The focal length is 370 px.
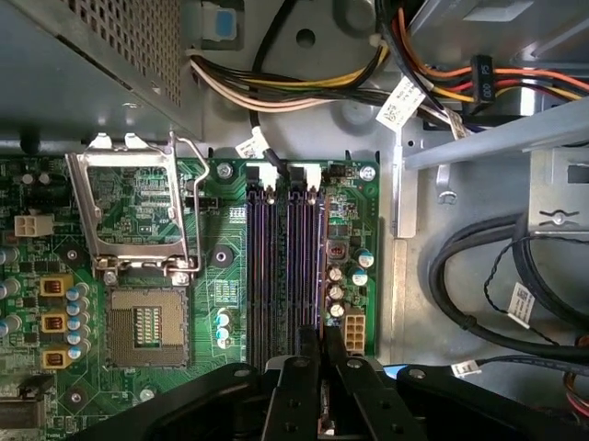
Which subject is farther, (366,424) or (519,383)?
(519,383)

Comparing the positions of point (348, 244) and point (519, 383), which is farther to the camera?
point (519, 383)

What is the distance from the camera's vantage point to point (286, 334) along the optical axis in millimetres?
183

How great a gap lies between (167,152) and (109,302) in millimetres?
85

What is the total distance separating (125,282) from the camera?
0.18 m

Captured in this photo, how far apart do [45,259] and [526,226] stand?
8.82 inches

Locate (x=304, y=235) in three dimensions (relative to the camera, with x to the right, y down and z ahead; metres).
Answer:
(0.004, 0.005, 0.178)

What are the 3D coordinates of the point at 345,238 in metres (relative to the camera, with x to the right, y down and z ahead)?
(0.025, 0.007, 0.185)

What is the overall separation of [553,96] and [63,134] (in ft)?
0.80

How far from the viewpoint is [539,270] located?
0.661 feet

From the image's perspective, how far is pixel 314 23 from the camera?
188 millimetres

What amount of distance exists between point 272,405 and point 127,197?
13.6 centimetres

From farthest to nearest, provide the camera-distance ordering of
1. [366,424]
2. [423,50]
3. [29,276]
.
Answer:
[29,276]
[423,50]
[366,424]

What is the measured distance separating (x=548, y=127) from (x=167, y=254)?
0.16 m

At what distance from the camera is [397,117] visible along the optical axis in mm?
161

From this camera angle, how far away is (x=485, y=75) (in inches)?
6.29

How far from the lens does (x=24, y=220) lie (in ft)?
0.56

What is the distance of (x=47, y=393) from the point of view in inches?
7.31

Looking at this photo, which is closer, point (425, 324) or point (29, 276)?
point (29, 276)

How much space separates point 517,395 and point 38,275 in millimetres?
272

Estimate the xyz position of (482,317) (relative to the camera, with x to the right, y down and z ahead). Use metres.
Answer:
(0.107, 0.053, 0.206)

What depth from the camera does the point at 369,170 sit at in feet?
0.60

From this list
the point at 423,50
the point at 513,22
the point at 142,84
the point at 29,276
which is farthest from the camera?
the point at 29,276
